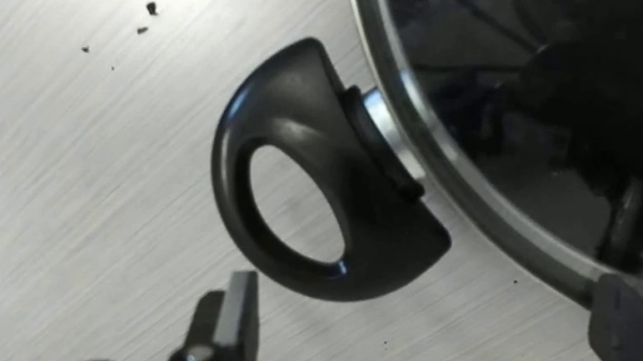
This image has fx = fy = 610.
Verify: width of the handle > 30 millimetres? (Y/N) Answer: Y
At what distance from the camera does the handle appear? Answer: Roughly 182 millimetres.
